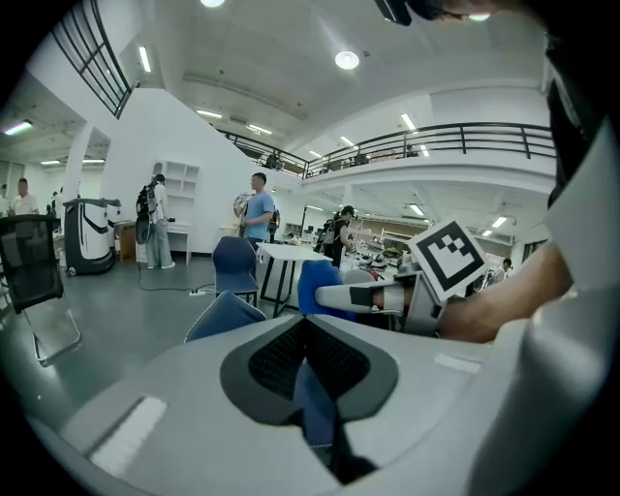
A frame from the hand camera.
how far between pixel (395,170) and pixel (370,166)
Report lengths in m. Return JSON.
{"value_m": 0.63}
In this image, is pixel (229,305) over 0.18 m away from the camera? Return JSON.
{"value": true}
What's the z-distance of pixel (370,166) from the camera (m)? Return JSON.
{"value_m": 3.15}
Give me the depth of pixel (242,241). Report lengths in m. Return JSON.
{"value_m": 1.51}
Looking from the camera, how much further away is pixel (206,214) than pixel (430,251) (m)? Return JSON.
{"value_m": 2.54}
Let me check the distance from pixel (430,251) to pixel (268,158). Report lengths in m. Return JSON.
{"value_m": 5.87}
